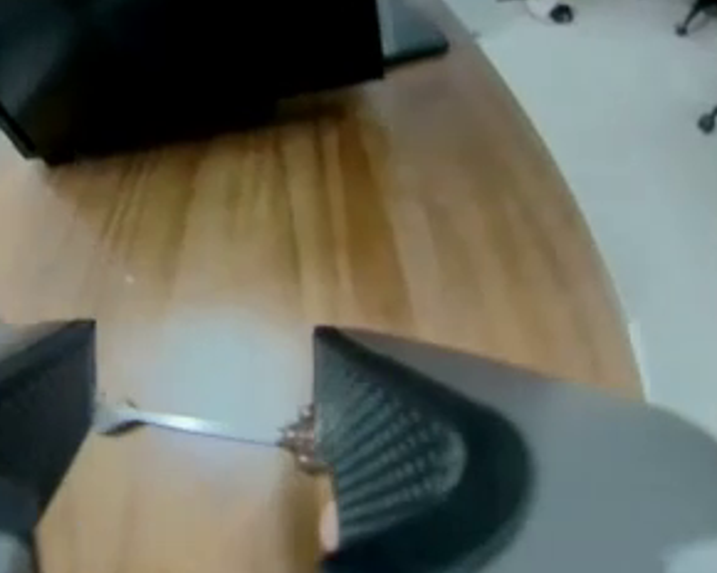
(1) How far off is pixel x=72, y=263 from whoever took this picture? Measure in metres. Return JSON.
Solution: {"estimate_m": 0.228}
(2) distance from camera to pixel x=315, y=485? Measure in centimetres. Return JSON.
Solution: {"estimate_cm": 17.9}
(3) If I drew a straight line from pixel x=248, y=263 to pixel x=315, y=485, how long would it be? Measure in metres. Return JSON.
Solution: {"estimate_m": 0.127}
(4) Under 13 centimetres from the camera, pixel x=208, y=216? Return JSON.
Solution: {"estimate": false}
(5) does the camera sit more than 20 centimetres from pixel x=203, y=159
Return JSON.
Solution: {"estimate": true}
